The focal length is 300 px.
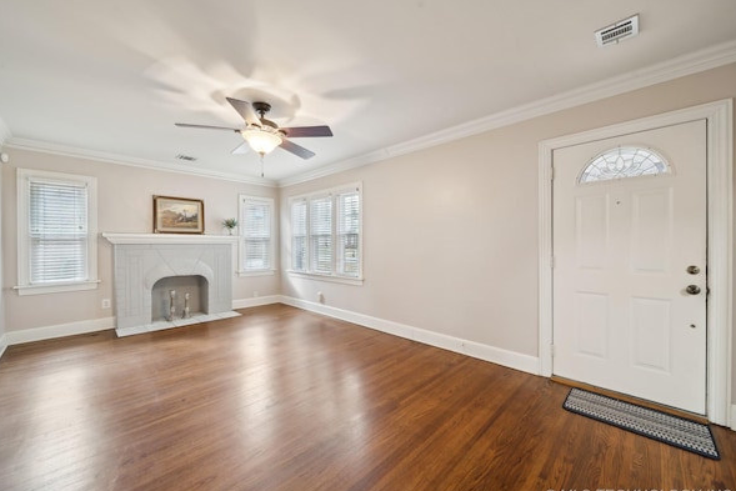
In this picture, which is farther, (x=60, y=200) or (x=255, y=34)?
(x=60, y=200)

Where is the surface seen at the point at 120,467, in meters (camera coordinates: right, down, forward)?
(-1.42, 1.28, 1.78)

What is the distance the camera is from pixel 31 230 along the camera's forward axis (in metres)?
4.02

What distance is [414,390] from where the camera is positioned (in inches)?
105

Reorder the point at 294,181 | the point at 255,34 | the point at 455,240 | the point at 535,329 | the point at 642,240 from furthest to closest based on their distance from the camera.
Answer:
the point at 294,181
the point at 455,240
the point at 535,329
the point at 642,240
the point at 255,34

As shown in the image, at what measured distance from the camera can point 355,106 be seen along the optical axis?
2952 millimetres

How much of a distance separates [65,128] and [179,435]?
3.72m

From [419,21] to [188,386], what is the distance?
3.42 metres

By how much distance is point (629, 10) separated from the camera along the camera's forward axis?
1727mm

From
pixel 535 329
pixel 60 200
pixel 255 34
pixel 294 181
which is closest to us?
pixel 255 34

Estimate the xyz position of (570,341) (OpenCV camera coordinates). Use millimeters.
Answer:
(1868, 883, 2743)

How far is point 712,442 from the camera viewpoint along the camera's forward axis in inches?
74.7

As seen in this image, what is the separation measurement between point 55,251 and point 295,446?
4.56 m

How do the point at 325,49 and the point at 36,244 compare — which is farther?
the point at 36,244

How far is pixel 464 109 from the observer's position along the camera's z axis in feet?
9.85

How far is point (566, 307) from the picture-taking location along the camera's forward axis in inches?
109

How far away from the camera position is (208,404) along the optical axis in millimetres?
2477

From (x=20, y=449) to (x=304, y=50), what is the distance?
3.13 meters

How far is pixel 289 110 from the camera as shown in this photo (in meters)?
2.98

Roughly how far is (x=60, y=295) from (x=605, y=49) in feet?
21.6

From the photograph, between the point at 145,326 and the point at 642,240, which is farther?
the point at 145,326

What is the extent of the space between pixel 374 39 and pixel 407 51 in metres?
0.27

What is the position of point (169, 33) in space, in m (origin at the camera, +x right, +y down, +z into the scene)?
(-1.24, -1.34, 1.92)
